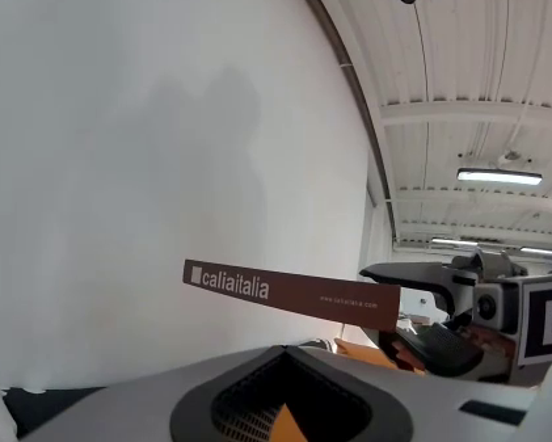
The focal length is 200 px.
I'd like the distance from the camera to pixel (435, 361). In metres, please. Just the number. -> 0.105
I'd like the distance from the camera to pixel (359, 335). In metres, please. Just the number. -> 1.345
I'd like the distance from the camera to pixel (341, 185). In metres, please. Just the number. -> 1.341
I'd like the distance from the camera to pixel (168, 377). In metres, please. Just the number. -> 0.323
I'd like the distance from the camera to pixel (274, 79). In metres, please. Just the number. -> 0.731
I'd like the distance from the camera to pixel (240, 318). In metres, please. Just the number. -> 0.559
